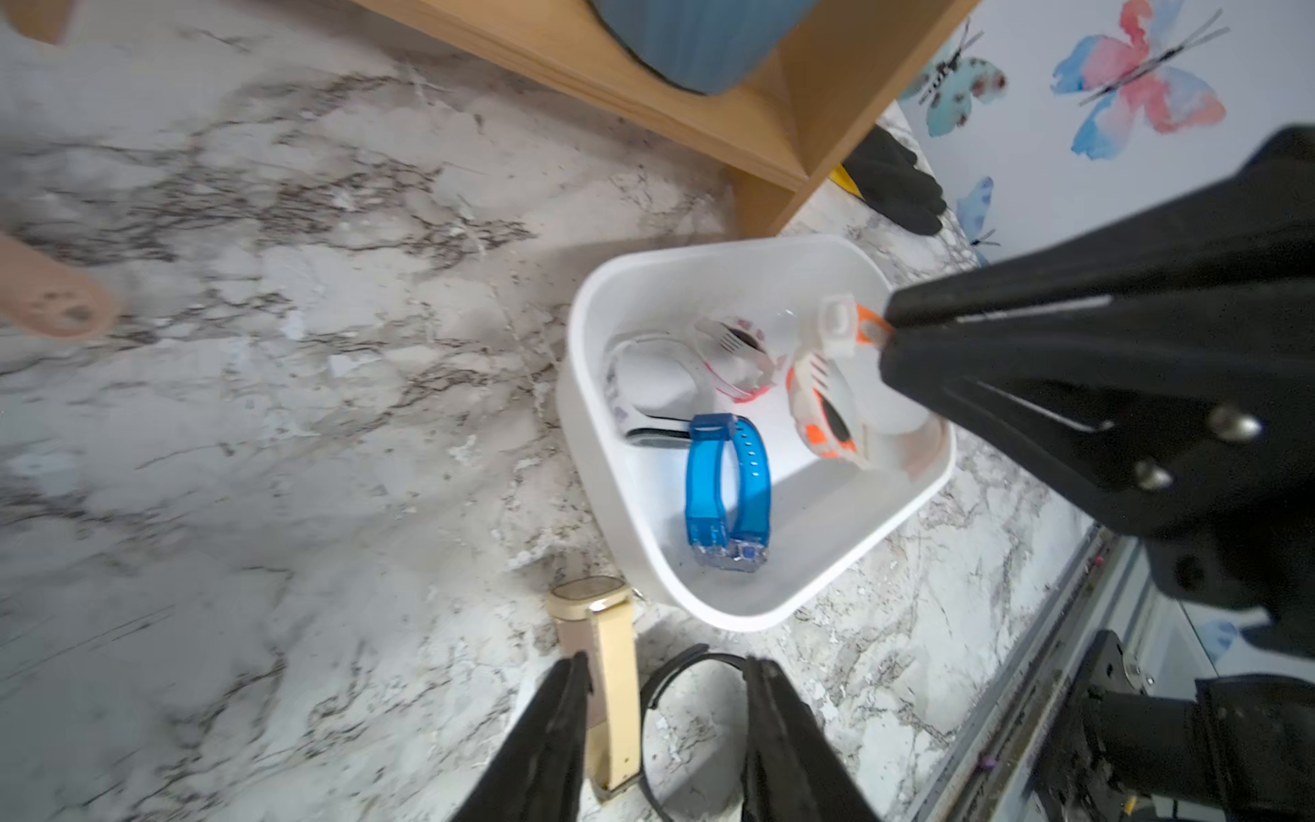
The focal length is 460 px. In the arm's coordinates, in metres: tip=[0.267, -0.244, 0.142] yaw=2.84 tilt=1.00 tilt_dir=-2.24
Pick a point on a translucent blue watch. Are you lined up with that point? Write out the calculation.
Translucent blue watch: pixel (737, 552)
Spot straight below the gripper: (518, 664)
Gap right in the picture ≈ 0.087 m
Gap up in the picture ≈ 0.044 m
Picture right, in the arm's axes = (cos(yaw), sin(yaw)) = (cos(2.84), sin(2.84)) = (-0.955, 0.297)
Picture up, in the arm's axes = (-sin(yaw), cos(yaw)) = (-0.297, -0.955)
Move = gap right × picture right + gap up × picture up = 0.087 × (-0.955, 0.297) + 0.044 × (-0.297, -0.955) = (-0.096, -0.016) m
New position = tip + move = (0.267, -0.244) + (-0.096, -0.016) = (0.171, -0.260) m
Length of the move = √((-0.096)² + (-0.016)²) = 0.097 m
Lined up (within 0.02 m)? 0.097 ≥ 0.02, so no
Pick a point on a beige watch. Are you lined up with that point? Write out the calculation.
Beige watch: pixel (591, 609)
Spot straight below the gripper: (518, 664)
Gap right in the picture ≈ 0.015 m
Gap up in the picture ≈ 0.018 m
Picture right, in the arm's axes = (cos(yaw), sin(yaw)) = (cos(2.84), sin(2.84)) = (-0.955, 0.297)
Picture up, in the arm's axes = (-sin(yaw), cos(yaw)) = (-0.297, -0.955)
Move = gap right × picture right + gap up × picture up = 0.015 × (-0.955, 0.297) + 0.018 × (-0.297, -0.955) = (-0.020, -0.013) m
New position = tip + move = (0.267, -0.244) + (-0.020, -0.013) = (0.247, -0.257) m
Length of the move = √((-0.020)² + (-0.013)²) = 0.024 m
Lined up (within 0.02 m)? 0.024 ≥ 0.02, so no
